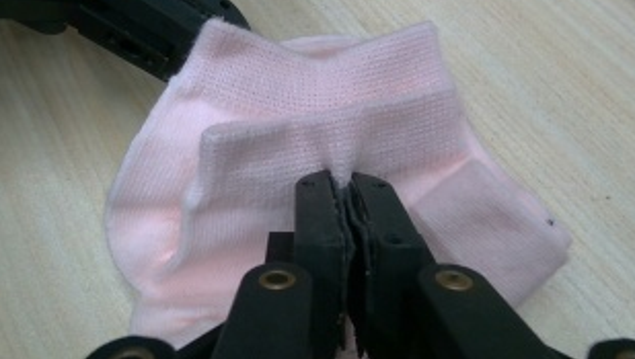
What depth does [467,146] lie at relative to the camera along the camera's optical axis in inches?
3.89

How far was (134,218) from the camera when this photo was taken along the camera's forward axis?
0.10 m

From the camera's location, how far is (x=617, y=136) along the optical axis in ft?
0.42

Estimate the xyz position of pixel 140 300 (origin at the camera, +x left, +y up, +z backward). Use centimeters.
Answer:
(4.1, -2.8, -10.0)

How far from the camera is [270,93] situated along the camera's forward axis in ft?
0.31

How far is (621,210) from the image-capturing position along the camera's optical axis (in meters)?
0.12

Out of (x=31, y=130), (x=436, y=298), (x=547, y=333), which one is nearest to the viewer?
(x=436, y=298)

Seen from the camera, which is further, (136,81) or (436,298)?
(136,81)

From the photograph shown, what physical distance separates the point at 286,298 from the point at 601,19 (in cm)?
13.5

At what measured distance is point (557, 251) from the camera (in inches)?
4.16

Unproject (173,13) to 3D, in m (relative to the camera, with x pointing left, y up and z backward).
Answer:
(0.035, 0.041, -0.107)

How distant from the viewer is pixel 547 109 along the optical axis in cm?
13.0

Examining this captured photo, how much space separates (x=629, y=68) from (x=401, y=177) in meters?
0.09

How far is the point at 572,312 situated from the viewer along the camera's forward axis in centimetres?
11.4

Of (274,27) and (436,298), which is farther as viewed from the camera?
(274,27)

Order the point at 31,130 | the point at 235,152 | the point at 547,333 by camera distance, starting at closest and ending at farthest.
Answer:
the point at 235,152 < the point at 547,333 < the point at 31,130

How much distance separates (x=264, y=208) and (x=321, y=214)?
1.8 centimetres

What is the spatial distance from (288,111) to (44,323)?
90mm

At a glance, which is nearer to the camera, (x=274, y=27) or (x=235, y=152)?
(x=235, y=152)

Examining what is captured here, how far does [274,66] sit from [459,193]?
1.85 inches

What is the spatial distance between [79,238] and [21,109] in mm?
49

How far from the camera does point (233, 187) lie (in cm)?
9.1

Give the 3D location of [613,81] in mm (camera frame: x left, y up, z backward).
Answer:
(-86, 29, -132)
